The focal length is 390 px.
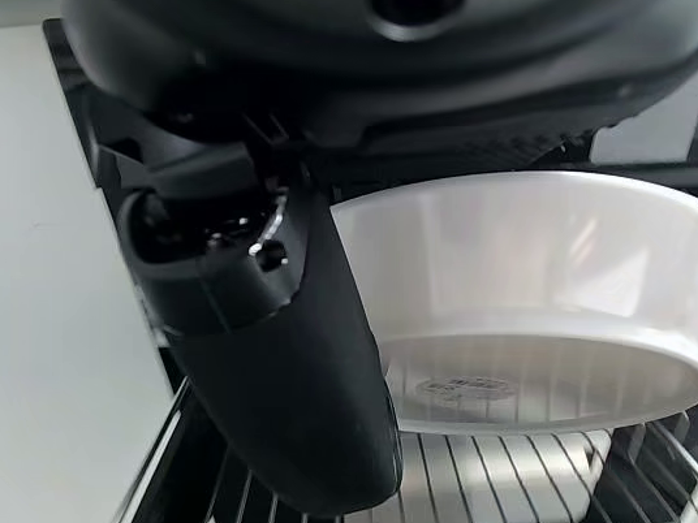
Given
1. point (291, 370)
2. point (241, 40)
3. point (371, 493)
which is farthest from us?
point (371, 493)

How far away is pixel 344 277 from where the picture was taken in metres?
0.07

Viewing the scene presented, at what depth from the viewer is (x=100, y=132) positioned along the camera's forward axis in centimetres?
6.0

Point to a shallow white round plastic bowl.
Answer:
(542, 312)

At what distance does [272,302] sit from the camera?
0.06 metres

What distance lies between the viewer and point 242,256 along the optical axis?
55 millimetres

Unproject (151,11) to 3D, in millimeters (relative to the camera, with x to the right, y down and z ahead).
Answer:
(-21, -26, 44)

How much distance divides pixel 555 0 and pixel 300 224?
0.04 metres

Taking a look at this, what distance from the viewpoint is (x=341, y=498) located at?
8.7 cm

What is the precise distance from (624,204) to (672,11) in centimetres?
7.5

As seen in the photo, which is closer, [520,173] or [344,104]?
[344,104]

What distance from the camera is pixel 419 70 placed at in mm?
46

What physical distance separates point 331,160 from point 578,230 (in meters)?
0.08

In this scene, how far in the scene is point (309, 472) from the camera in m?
0.08

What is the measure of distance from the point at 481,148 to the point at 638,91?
0.02 metres

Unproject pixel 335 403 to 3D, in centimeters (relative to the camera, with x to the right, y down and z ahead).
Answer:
(-0.2, 2.7, 7.3)

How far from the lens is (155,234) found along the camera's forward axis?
6.4 centimetres

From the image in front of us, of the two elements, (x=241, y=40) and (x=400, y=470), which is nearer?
(x=241, y=40)
